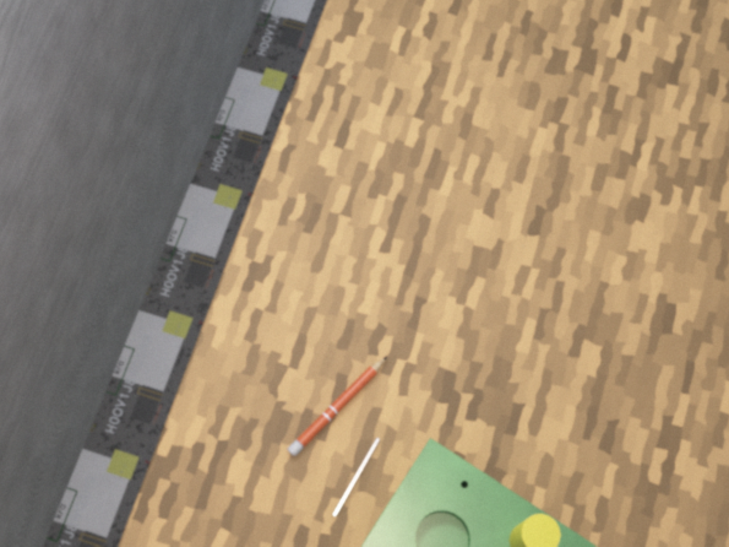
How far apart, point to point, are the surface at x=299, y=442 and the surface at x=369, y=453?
6 cm.
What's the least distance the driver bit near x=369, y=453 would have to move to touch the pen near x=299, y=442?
4 cm.
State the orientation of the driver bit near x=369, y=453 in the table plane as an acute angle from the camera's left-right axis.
60°.
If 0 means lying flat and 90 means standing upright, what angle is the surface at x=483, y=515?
0°.
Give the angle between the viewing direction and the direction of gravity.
19°.
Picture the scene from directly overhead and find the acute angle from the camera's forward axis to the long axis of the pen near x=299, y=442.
43°.
